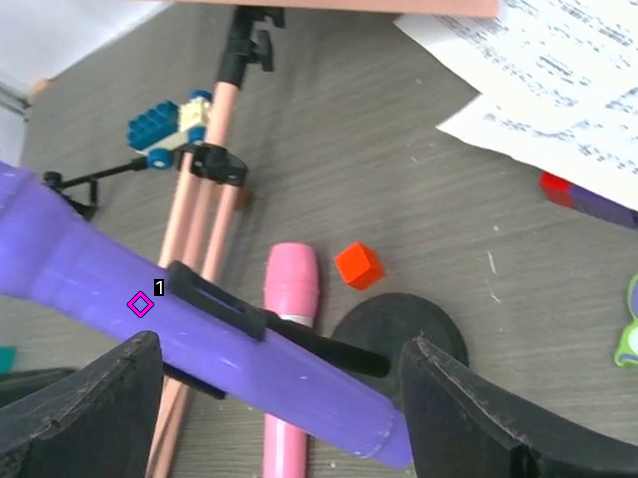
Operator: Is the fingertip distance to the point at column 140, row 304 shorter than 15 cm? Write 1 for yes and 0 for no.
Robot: 1
